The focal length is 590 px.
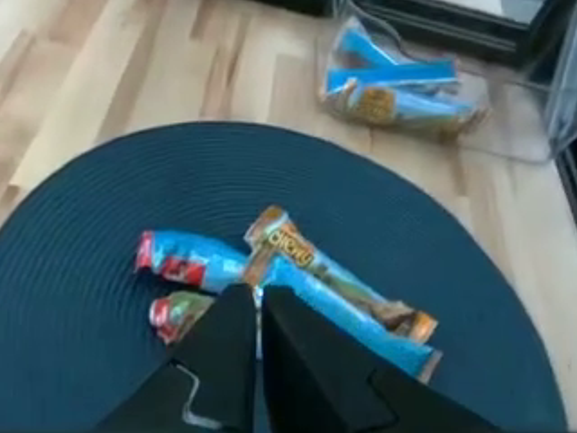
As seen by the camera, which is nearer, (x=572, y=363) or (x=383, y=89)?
(x=572, y=363)

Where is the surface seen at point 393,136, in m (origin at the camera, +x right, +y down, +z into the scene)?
(0.092, -0.072, 0.541)

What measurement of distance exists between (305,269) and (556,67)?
39.9 cm

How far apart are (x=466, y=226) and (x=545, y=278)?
0.069 metres

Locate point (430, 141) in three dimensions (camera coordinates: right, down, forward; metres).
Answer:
(0.125, -0.068, 0.550)

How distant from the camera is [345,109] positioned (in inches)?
20.82

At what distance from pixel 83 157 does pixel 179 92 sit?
117mm

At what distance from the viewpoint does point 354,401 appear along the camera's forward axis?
2.58 inches

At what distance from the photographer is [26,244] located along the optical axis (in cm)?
35.7

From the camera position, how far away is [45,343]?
0.322m

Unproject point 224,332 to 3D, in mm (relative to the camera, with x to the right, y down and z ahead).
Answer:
(-9, 17, 83)

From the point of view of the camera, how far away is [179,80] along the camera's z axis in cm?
50.7

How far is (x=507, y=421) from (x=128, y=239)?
0.266 m

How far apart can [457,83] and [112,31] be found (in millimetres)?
317

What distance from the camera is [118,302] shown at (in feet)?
1.155

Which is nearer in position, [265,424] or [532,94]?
[265,424]

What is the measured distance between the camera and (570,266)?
497 millimetres

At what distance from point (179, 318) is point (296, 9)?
0.414 m

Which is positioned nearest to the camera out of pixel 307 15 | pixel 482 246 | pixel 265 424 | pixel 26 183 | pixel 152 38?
pixel 265 424

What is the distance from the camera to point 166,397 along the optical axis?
6.3 centimetres

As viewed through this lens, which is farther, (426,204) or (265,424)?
(426,204)

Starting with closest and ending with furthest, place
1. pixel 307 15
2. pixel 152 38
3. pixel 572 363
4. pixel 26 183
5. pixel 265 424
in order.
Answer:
pixel 265 424, pixel 26 183, pixel 572 363, pixel 152 38, pixel 307 15

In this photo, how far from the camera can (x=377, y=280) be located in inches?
16.77
